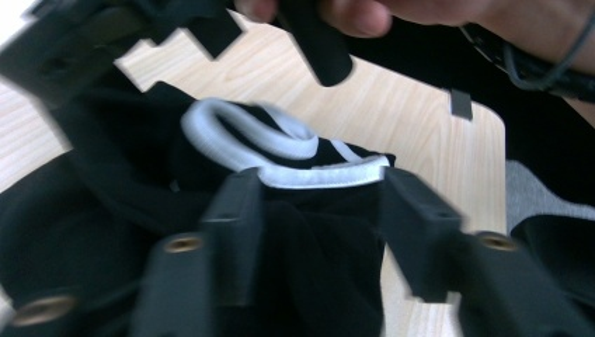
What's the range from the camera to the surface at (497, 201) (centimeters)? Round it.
24 centimeters

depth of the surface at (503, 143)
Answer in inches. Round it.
12 inches

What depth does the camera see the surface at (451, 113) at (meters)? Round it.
0.32 meters

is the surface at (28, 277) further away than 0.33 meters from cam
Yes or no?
no

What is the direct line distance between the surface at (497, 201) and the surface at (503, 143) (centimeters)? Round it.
8 centimeters

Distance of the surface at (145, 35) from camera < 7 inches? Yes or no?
yes

